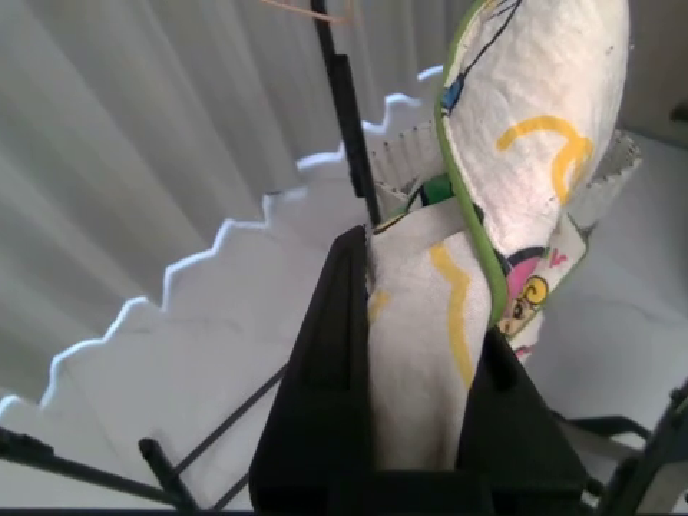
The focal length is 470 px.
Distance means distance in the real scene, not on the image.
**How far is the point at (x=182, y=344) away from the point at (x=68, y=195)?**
49.5 cm

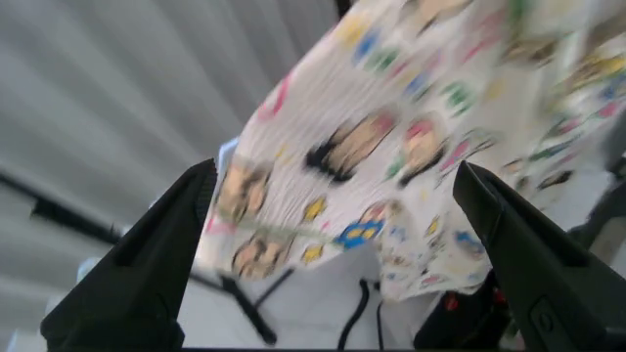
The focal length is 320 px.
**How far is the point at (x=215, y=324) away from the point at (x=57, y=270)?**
70.3 cm

